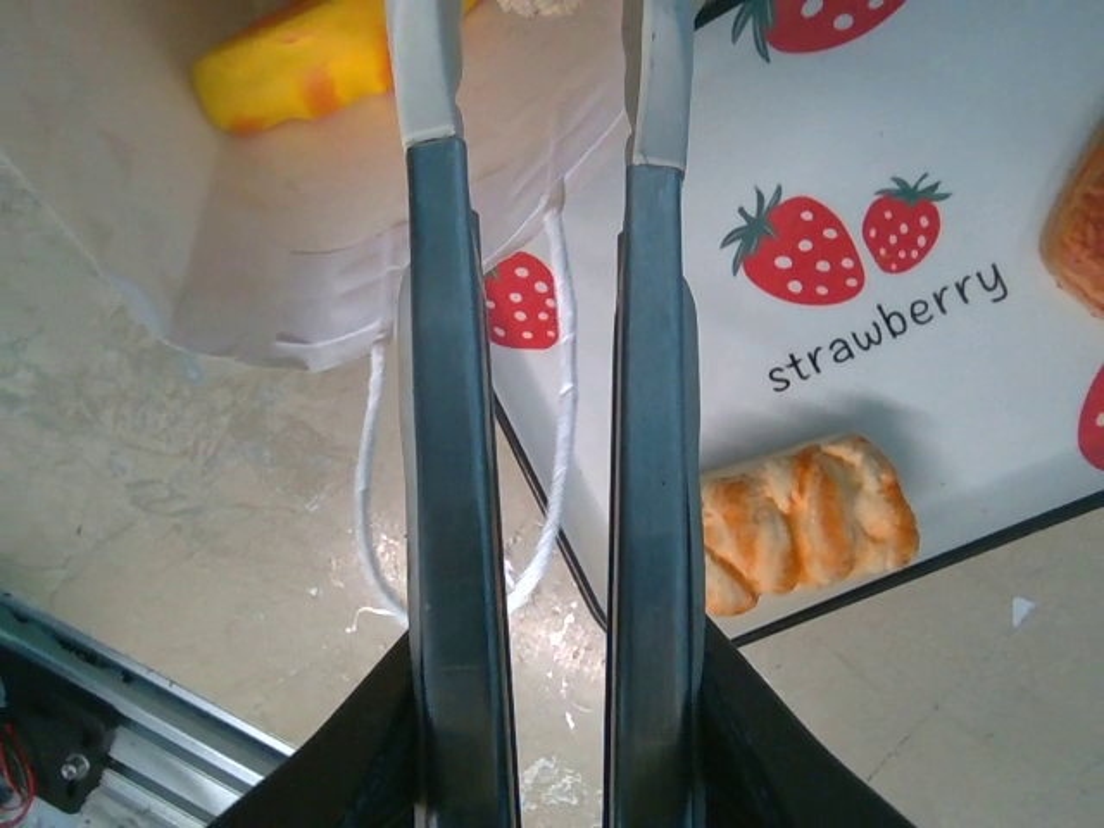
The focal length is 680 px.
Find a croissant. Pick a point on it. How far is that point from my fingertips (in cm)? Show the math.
Where the fingertips would meet: at (562, 640), depth ≈ 9.6 cm
Croissant: at (821, 516), depth ≈ 27.0 cm
Ahead = object depth − fingertip depth = 27.0 − 9.6 = 17.4 cm
Right of the fingertips ≈ 10.7 cm
Down from the fingertips ≈ 1.0 cm
Straight-line distance = √(ahead² + right² + down²) = √(17.4² + 10.7² + 1.0²) = 20.5 cm
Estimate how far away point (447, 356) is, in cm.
7.8
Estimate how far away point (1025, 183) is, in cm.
28.8
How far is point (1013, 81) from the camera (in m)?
0.286
